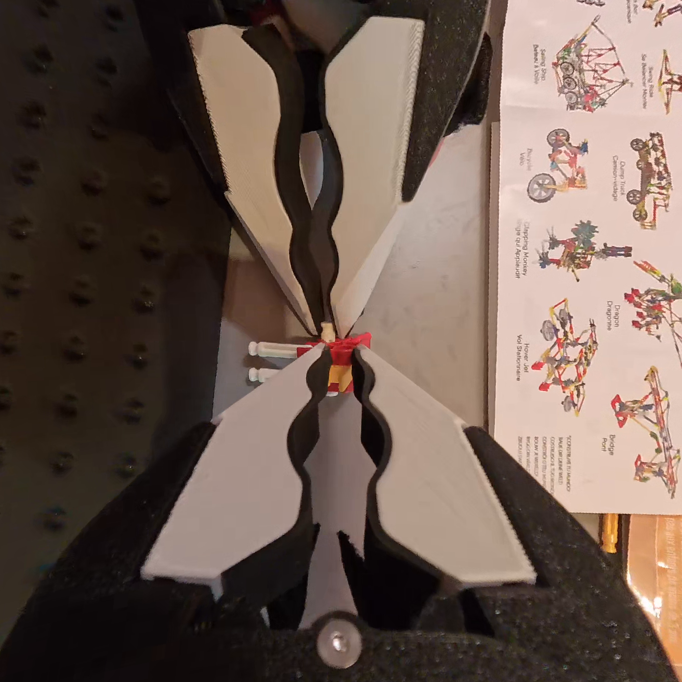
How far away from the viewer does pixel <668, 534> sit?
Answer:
About 0.175 metres.
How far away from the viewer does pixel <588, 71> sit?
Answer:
About 0.209 metres.
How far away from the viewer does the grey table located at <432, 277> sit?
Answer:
About 0.196 metres.
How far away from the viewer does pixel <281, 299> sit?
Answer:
About 0.185 metres.
